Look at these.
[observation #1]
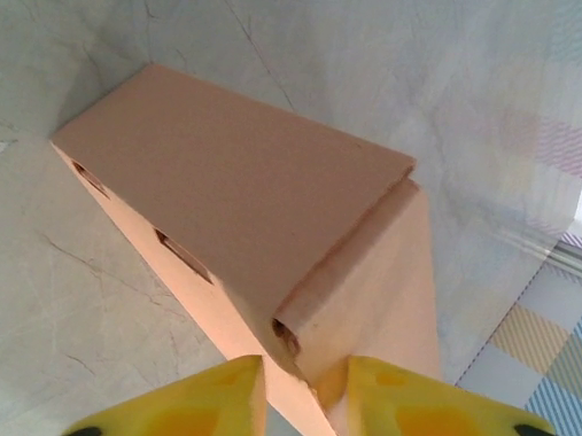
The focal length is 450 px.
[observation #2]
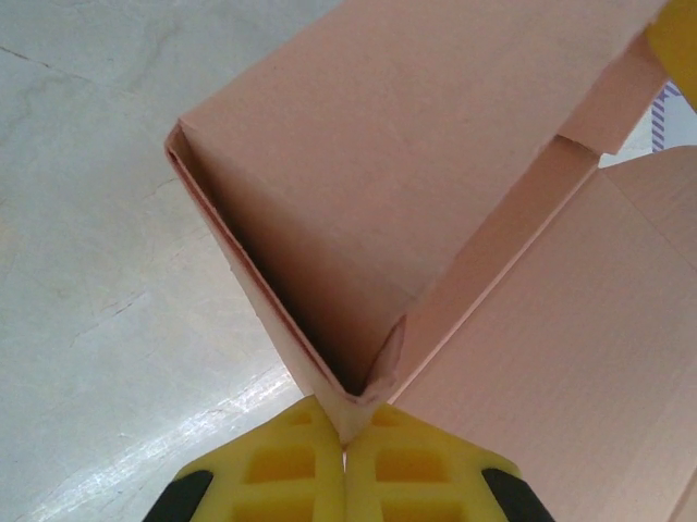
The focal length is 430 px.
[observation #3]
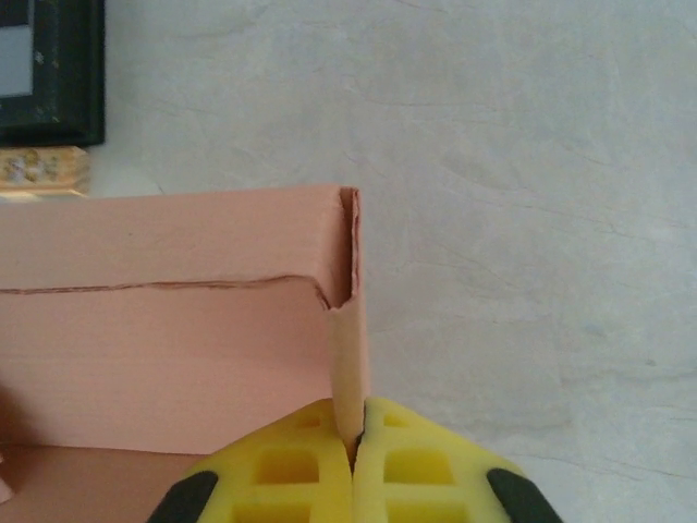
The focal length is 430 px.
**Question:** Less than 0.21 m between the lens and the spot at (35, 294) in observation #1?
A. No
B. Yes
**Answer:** B

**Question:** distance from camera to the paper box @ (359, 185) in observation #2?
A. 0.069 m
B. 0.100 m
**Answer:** A

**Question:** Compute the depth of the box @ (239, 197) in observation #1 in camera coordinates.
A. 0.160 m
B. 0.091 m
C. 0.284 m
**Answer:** B

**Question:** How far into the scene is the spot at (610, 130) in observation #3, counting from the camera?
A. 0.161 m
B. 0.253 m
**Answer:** B

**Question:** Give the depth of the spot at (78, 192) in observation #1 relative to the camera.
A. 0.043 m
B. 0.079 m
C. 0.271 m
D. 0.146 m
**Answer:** D

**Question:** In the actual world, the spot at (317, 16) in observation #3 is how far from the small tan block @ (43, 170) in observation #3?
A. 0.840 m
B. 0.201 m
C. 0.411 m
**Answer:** B

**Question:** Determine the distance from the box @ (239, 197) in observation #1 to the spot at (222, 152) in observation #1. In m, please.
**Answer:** 0.017 m

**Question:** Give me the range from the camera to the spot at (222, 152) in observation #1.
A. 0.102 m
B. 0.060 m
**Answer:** A

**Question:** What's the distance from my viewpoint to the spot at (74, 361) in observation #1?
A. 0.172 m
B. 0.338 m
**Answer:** A

